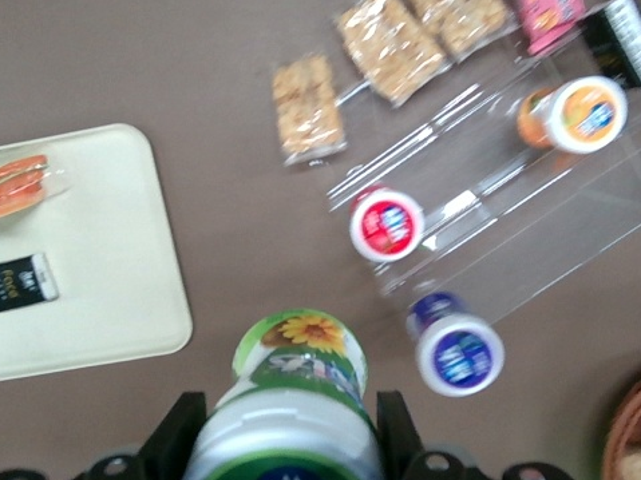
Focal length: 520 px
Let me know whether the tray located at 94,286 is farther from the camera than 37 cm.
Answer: Yes.
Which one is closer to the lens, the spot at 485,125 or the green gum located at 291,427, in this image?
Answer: The green gum located at 291,427.
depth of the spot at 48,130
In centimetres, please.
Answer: 57.3 cm.
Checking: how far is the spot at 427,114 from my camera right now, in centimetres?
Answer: 55.2 cm.
